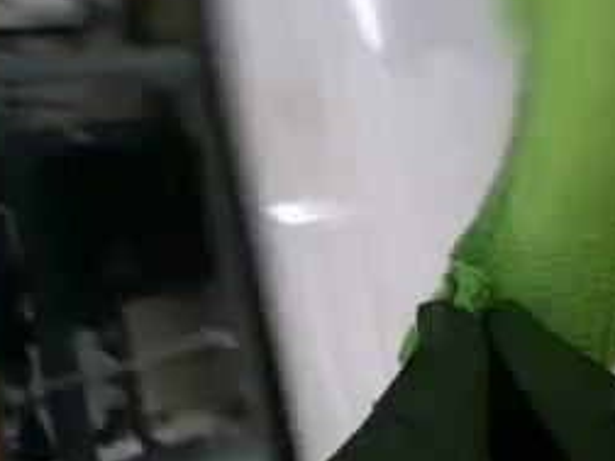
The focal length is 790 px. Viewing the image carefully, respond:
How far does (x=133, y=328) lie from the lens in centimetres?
280.7

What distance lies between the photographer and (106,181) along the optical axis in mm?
2723

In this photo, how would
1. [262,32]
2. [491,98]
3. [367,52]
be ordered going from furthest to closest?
[262,32], [367,52], [491,98]

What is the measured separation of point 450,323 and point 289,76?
0.430 meters

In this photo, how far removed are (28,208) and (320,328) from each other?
2300 millimetres

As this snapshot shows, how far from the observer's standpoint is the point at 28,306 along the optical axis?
8.744 ft

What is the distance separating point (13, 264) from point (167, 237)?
1.603 feet

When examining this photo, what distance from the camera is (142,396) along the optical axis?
284.8 centimetres

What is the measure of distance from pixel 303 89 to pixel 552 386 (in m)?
0.436

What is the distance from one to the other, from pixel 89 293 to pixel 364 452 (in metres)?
2.773

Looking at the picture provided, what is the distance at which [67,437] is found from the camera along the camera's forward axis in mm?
2751

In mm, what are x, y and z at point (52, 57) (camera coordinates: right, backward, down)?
(-802, -2614, -555)

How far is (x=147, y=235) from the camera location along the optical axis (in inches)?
109.81

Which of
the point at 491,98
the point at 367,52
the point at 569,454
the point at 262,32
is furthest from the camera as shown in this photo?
the point at 262,32

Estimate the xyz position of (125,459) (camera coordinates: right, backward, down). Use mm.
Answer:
(-617, -2841, 792)

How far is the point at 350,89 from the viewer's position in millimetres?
457

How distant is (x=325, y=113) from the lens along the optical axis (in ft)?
1.578

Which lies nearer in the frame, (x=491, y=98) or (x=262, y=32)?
(x=491, y=98)

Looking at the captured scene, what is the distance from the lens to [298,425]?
1.861 feet

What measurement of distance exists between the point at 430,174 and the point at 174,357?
2.561 meters

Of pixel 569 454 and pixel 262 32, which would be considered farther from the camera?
pixel 262 32

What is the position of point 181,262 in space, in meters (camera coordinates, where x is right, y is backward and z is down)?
(-0.428, -2.837, 0.109)
